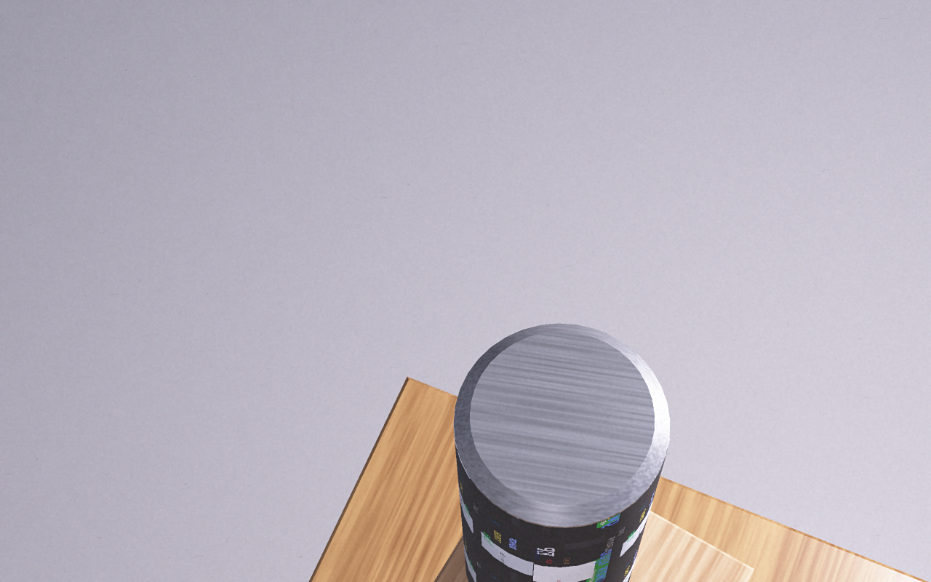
Could you figure out which of the can at 558,456 and pixel 437,311 is farther away? -> Pixel 437,311.
Can you see whether pixel 524,375 or pixel 300,29 is farther from the camera? -> Pixel 300,29.
What's the distance from my viewpoint to pixel 593,382 (feet)? -> 1.2 ft.
Estimate the distance between the camera and pixel 780,222. I need it in feet. -> 5.0 ft.
